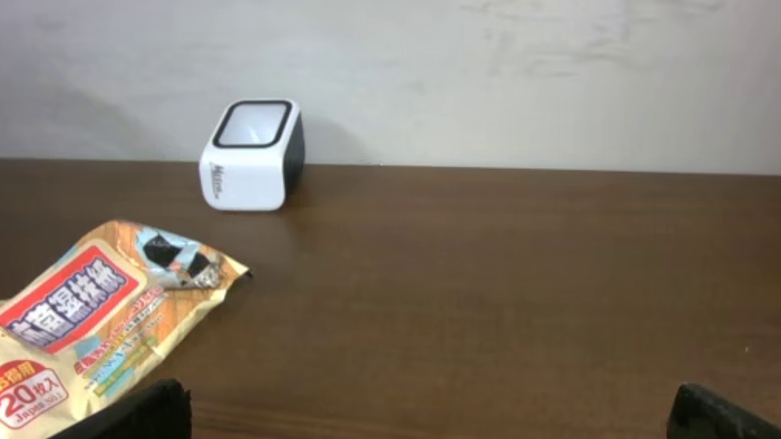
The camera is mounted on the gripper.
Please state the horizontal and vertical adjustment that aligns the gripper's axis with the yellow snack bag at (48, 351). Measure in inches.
9.1 inches left, 4.9 inches down
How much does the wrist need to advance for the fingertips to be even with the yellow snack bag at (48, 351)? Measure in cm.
16.8 centimetres
